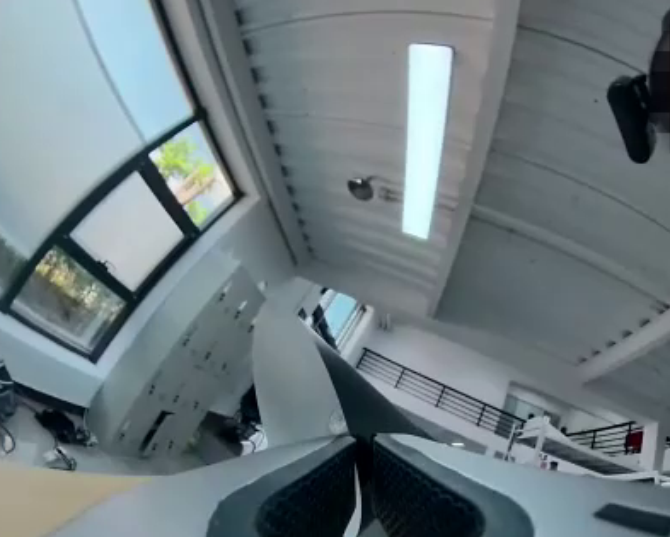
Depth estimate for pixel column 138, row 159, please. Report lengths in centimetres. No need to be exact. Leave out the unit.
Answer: 178
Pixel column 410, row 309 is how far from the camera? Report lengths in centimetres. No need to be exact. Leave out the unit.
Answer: 285
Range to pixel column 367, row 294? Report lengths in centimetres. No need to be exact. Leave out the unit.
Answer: 312
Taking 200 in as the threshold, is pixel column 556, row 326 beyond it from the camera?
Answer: No
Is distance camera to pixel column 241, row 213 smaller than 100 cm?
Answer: No
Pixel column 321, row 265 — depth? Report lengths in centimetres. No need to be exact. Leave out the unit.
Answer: 357
